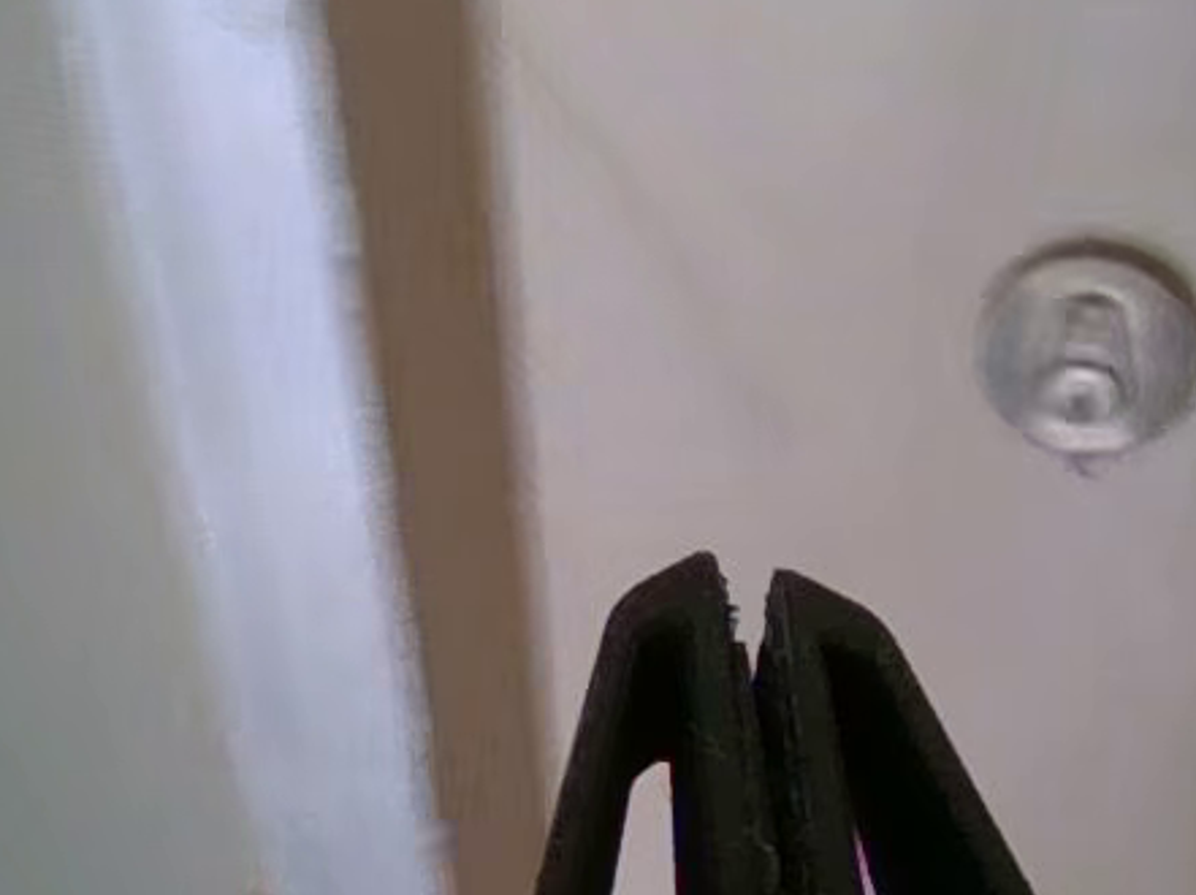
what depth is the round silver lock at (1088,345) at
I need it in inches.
15.4
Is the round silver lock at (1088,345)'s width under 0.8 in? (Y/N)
N.
